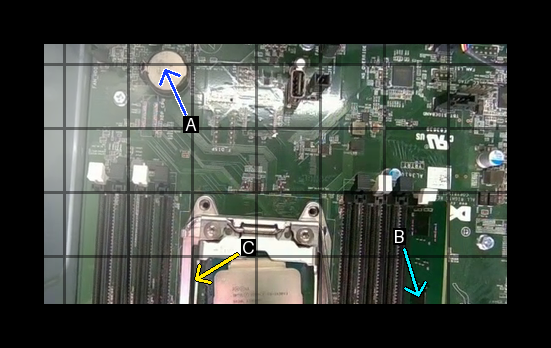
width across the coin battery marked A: 22 millimetres
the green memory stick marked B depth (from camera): 156 millimetres
